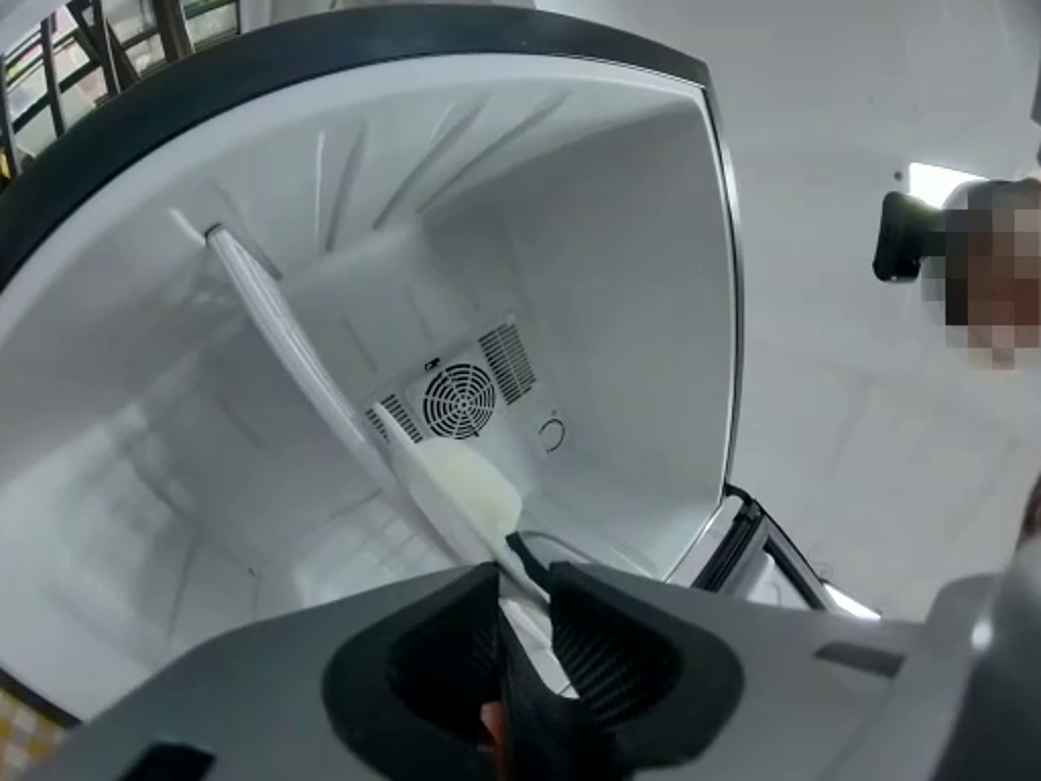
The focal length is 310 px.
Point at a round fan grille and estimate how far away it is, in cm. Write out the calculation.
Pixel: (458, 403)
Opposite edges: (423, 400), (495, 400)
Span in pixels = 495 - 423 = 72 px
Real span ≈ 7.8 cm
Depth = focal length × real span / span in pixels = 310 × 7.8 / 72 = 33.6 cm
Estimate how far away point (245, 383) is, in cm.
20.0
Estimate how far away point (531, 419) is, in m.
0.382
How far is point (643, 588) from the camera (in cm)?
7.6
